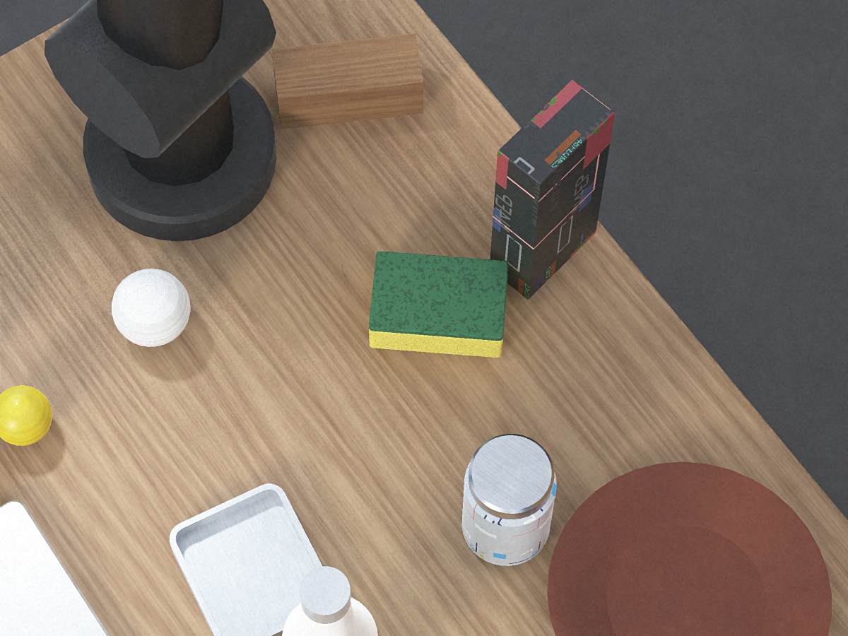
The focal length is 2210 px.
Prompt: Taking 3 m as the threshold, is the block at (348, 80) beyond it from the camera?
Options: Yes | No
Response: No

Prompt: Roughly how far is the jar at (508, 499) from the spot at pixel (280, 590) in the actual scene? I need it in meters. Round it.
Response: 0.2 m

Prompt: Depth estimate for the sponge at (438, 304), please.
Options: 1.6 m | 2.7 m
Response: 1.6 m

Prompt: how far away is the tray at (245, 562) from the camera in this shot
Options: 1.5 m | 0.8 m
Response: 1.5 m

Prompt: How far does the jar at (508, 499) lie from the point of view of this shot?
Options: 1.5 m | 2.6 m
Response: 1.5 m

